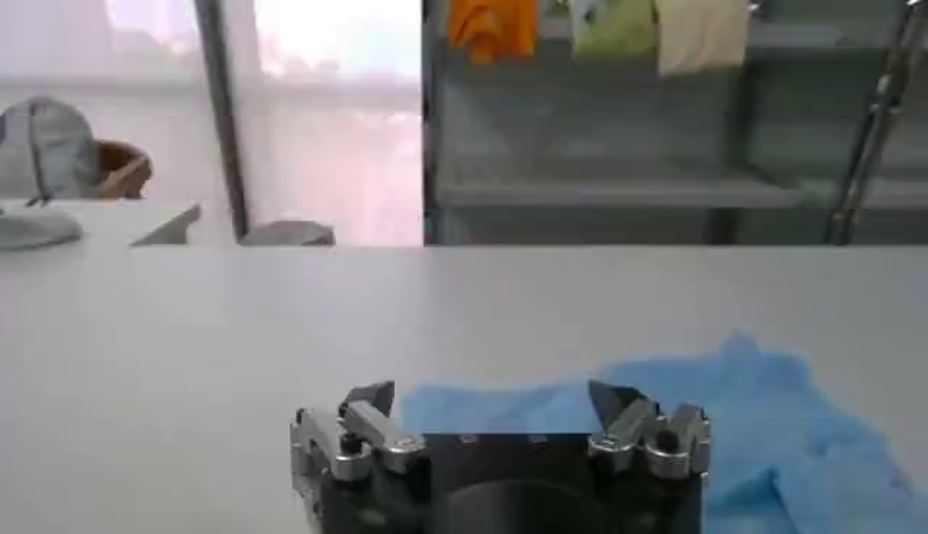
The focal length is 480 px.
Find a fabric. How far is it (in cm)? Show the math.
Location: (703, 25)
Opposite edges: (660, 37), (747, 37)
Apparent size = 747 - 660 = 87 px
Real size ≈ 19.1 cm
Distance from the camera = focal length * real size / apparent size = 480 * 19.1 / 87 = 105.4 cm
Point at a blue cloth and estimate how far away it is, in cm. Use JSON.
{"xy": [806, 478], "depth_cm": 27.3}
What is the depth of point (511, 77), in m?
1.366
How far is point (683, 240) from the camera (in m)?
1.545
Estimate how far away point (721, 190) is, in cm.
115.7
